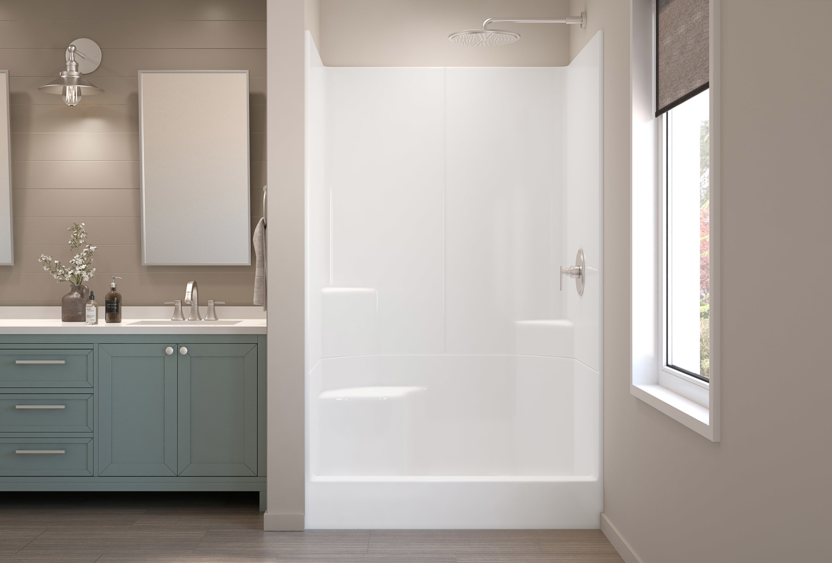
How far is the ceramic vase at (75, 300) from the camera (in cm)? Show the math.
Opposite edges: (75, 284), (75, 321)
Real size ≈ 18.1 cm
Size in the image = 321 − 284 = 37 px
Focal length ≈ 620 px
Distance = focal length × real size ÷ size in the image = 620 × 18.1 ÷ 37 = 303.3 cm
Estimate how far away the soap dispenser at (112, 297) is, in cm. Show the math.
Opposite edges: (113, 276), (113, 322)
Real size ≈ 22.3 cm
Size in the image = 322 − 276 = 46 px
Distance = focal length × real size ÷ size in the image = 620 × 22.3 ÷ 46 = 300.6 cm
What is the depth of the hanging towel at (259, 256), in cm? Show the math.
Opposite edges: (260, 218), (261, 306)
Real size ≈ 37.8 cm
Size in the image = √((261 − 260)² + (306 − 218)²) = 88 px
Distance = focal length × real size ÷ size in the image = 620 × 37.8 ÷ 88 = 266.3 cm
